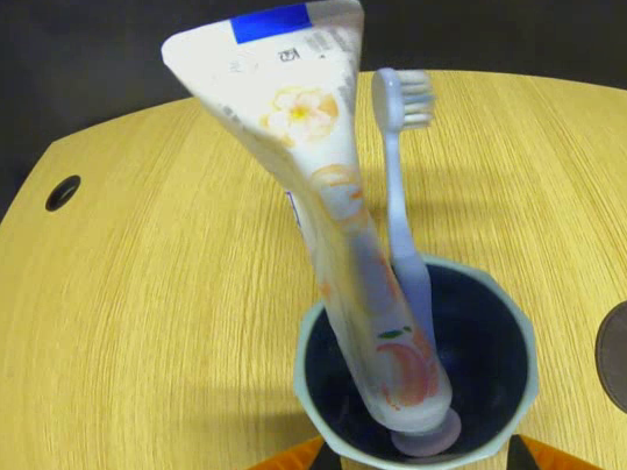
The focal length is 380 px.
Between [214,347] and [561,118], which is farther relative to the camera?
[561,118]

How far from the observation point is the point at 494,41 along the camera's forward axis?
350 millimetres

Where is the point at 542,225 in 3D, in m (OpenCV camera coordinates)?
(0.189, -0.014, 0.269)

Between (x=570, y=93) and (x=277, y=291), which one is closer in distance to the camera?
(x=277, y=291)

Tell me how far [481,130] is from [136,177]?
398mm

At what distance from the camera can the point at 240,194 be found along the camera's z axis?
0.357 meters

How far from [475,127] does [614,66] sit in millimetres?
257

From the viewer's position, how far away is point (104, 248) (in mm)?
359

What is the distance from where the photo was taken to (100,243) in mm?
365

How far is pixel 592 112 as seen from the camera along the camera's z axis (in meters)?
0.359

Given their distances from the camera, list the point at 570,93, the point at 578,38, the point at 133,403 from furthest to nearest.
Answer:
the point at 570,93 → the point at 578,38 → the point at 133,403

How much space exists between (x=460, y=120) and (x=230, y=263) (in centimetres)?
28.7

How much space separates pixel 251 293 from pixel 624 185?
1.233ft

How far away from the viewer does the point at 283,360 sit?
0.248 meters

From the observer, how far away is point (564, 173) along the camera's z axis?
0.987 ft

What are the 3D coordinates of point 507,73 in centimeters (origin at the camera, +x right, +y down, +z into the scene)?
(24.2, -26.3, 41.7)

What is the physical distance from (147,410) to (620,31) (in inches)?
26.17

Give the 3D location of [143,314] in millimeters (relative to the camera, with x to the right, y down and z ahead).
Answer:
(-152, 70, 295)

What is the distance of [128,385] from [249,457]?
0.124m

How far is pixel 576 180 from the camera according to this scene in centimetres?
29.3

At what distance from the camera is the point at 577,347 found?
200 mm

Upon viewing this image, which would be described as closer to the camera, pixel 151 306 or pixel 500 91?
pixel 151 306

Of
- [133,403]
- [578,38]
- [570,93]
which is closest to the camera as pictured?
[133,403]
